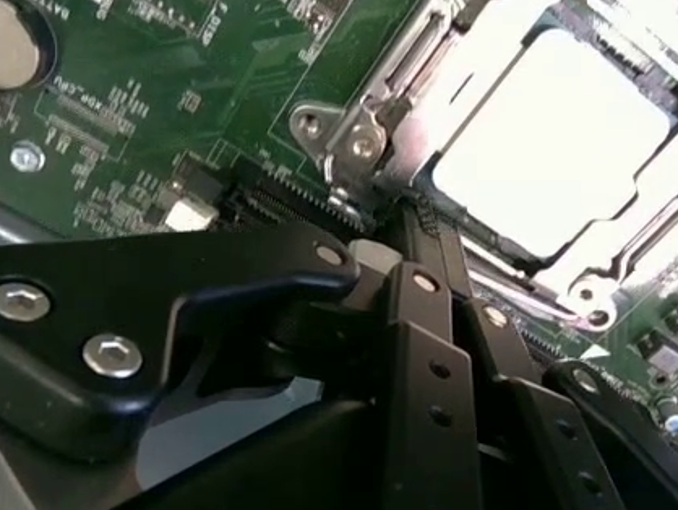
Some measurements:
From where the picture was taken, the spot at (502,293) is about 0.170 m away.
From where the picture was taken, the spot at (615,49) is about 0.137 m away.
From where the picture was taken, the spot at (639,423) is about 0.112 m away.
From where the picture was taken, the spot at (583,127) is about 0.142 m away.
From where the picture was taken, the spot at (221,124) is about 0.155 m away.
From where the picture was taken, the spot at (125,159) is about 0.161 m away.
